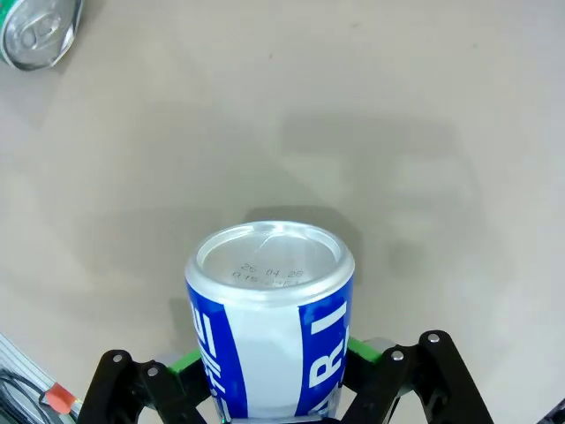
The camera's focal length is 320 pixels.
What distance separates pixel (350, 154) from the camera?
0.137 m.
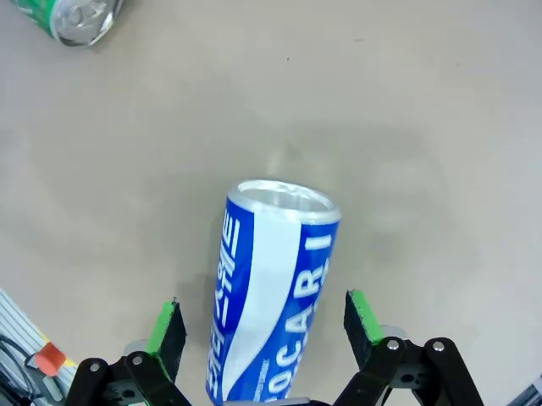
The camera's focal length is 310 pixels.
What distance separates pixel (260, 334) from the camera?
0.127 m.
